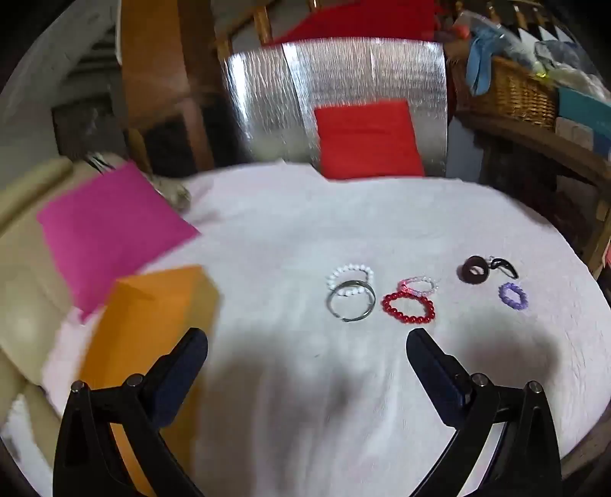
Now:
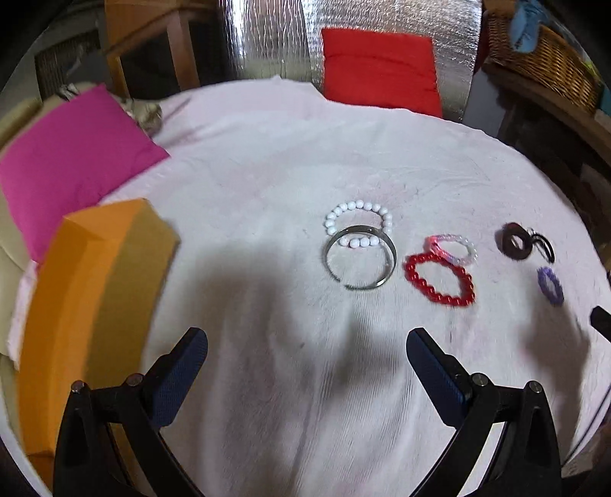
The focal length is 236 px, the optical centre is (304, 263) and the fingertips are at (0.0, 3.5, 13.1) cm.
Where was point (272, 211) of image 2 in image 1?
[289, 277]
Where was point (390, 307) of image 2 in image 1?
[372, 329]
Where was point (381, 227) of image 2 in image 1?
[366, 280]
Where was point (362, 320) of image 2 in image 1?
[354, 340]
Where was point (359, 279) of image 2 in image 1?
[351, 314]
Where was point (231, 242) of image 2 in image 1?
[262, 299]
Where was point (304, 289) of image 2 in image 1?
[315, 325]
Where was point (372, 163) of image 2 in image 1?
[361, 234]
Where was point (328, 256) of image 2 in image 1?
[330, 303]
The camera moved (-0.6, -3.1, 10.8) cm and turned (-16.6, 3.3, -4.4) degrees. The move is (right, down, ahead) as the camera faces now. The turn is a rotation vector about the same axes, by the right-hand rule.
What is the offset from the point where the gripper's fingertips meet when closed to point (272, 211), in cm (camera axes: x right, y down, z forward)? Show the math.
Match in image 1: (289, 277)
Lens distortion: small
With the camera's turn undone = (289, 277) rotated by (16.6, -3.3, 4.4) degrees = (276, 206)
Parallax in y = 206 − 211 = -5 px, too small to triangulate
Estimated depth ≈ 25.4 cm
Right of the camera ≈ -3.6 cm
Down from the camera ≈ -5.7 cm
From the fingertips = (right, down, depth) − fingertips = (-3.6, -5.7, 25.4) − (0.0, 3.5, 13.1) = (-3.6, -9.2, 12.3) cm
Between the fingers? no
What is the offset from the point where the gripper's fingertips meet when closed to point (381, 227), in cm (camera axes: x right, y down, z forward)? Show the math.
Match in image 1: (366, 280)
Lens distortion: too large to triangulate
Estimated depth ≈ 23.0 cm
Right of the camera ≈ 7.9 cm
Down from the camera ≈ -3.7 cm
From the fingertips = (right, down, depth) − fingertips = (7.9, -3.7, 23.0) − (0.0, 3.5, 13.1) = (7.9, -7.2, 9.9) cm
Between the fingers? no
